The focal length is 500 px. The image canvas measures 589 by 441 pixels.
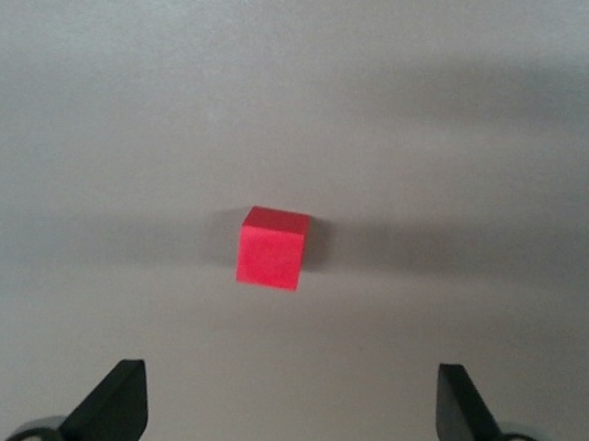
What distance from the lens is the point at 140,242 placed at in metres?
0.295

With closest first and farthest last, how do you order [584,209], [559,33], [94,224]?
[559,33]
[584,209]
[94,224]

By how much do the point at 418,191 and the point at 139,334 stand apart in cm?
19.3

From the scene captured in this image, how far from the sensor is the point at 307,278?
0.291m

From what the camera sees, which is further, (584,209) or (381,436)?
(381,436)

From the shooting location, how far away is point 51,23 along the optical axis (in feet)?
0.846

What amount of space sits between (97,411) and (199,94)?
176 mm

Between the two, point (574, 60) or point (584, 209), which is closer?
point (574, 60)

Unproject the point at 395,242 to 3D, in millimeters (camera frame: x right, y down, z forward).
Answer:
(57, 12, 277)

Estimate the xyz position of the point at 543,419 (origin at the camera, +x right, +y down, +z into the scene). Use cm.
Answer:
(15.7, 12.6, 30.4)

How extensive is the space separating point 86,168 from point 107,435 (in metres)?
0.188

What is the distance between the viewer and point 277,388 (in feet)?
1.050

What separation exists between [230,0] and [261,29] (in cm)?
2.1

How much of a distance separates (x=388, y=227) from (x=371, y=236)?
0.035ft

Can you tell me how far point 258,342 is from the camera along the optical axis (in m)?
0.310

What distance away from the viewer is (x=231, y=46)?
0.822ft

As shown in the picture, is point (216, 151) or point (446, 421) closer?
point (446, 421)

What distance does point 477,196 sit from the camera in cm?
26.2

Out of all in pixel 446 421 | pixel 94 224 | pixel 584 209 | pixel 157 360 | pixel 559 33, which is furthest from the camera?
pixel 157 360

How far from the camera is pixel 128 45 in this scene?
0.843ft

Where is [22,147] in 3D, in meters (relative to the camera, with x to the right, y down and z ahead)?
(-0.152, -0.041, 0.283)

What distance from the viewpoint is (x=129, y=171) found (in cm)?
28.0

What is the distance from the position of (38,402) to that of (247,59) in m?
0.268
